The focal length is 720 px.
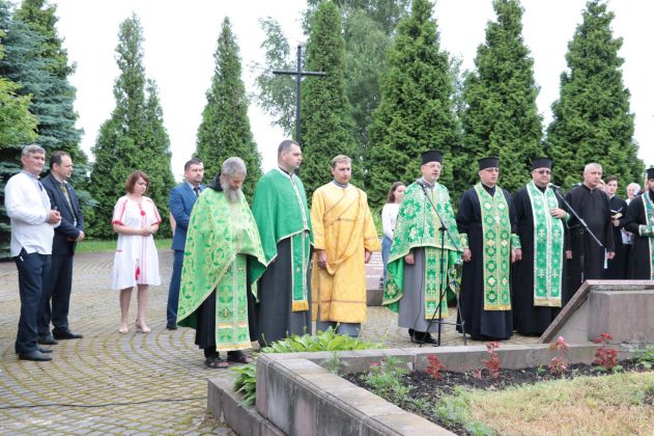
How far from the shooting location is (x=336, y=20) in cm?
2848

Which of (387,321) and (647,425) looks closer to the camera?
(647,425)

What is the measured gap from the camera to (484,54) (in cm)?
2422

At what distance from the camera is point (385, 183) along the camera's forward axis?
82.4ft

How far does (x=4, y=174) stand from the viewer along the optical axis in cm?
2197

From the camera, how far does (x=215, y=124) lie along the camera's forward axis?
30.0 m

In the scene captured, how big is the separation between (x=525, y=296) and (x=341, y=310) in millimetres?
2851

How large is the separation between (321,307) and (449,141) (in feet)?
61.6

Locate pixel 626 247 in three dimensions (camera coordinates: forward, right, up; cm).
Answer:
(1224, 508, -50)

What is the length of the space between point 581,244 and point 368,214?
3.19m

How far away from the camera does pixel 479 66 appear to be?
2430 centimetres

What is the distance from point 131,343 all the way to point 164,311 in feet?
9.34

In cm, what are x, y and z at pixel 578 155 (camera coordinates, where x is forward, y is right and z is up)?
(2308, 805, 200)

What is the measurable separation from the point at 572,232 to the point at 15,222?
7.22m

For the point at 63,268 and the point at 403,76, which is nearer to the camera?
the point at 63,268

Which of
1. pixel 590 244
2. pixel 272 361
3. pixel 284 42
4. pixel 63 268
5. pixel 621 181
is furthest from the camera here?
pixel 284 42

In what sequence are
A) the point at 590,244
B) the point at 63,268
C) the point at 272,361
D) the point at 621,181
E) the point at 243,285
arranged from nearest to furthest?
the point at 272,361, the point at 243,285, the point at 63,268, the point at 590,244, the point at 621,181

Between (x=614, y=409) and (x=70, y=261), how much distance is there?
6382 millimetres

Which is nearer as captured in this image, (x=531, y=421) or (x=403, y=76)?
(x=531, y=421)

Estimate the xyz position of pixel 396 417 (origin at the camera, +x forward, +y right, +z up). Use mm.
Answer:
(3283, 316, -907)

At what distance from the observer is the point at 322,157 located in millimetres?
28344

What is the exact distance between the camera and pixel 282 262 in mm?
7266

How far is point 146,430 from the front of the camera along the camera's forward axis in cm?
477
